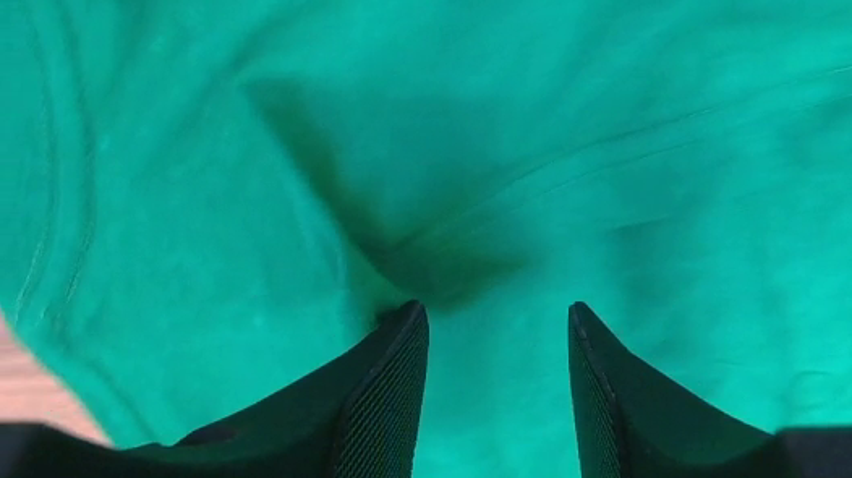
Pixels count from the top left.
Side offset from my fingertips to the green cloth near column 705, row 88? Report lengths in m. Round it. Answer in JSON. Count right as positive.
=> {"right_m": 0.05}
